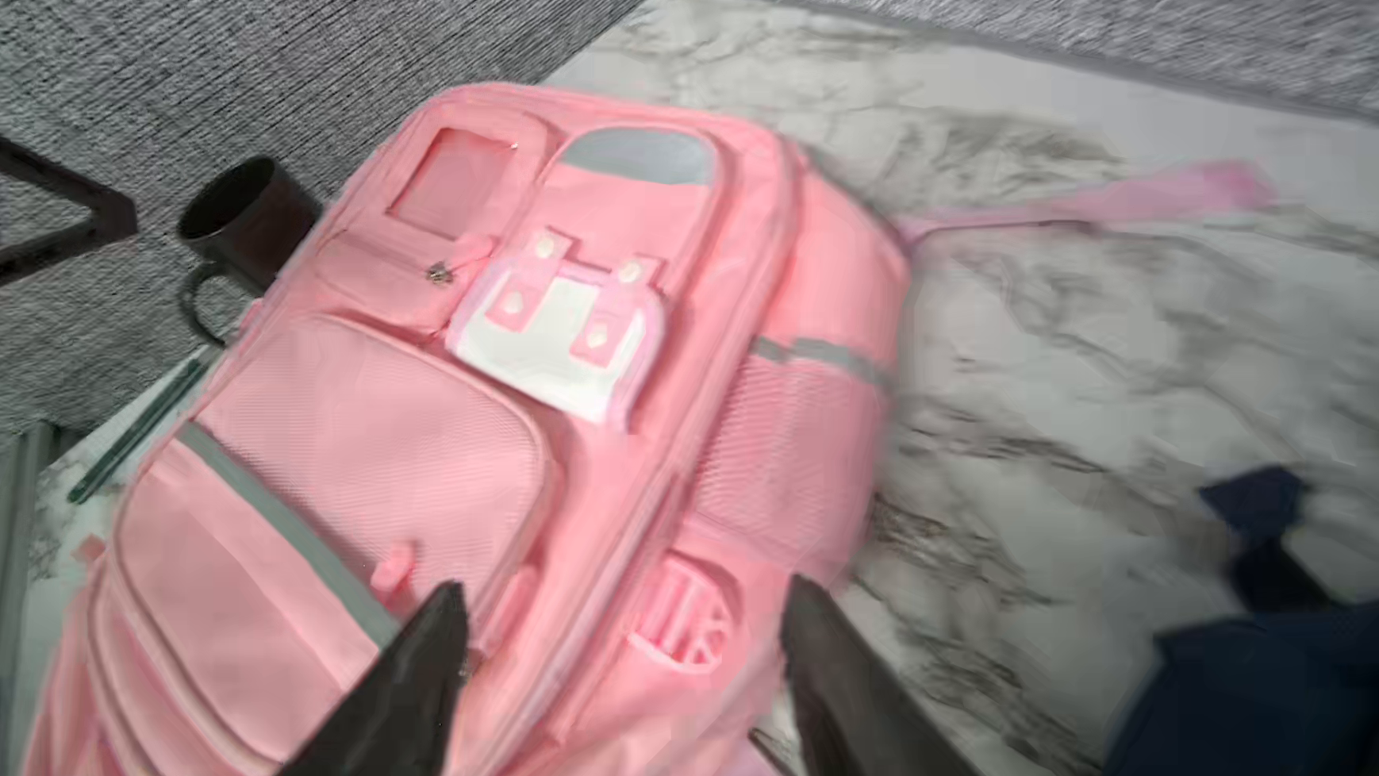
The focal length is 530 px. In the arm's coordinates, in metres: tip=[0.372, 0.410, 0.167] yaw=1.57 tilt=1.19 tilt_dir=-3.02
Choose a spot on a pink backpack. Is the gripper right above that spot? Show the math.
Pink backpack: at (547, 384)
Where the gripper would land: (722, 706)
Gap right in the picture: about -0.060 m
Gap up in the picture: about 0.107 m
Picture right, in the arm's axes = (cos(yaw), sin(yaw)) = (cos(1.57), sin(1.57)) = (0.001, 1.000)
Picture up, in the arm's axes = (-sin(yaw), cos(yaw)) = (-1.000, 0.001)
Move = gap right * picture right + gap up * picture up = -0.060 * (0.001, 1.000) + 0.107 * (-1.000, 0.001) = (-0.107, -0.060) m
Goal = tip + move = (0.372, 0.410) + (-0.107, -0.060) = (0.265, 0.350) m
Length of the move = sqrt((-0.107)^2 + (-0.060)^2) = 0.123 m
Lined up (within 0.02 m)? 0.123 >= 0.02, so no
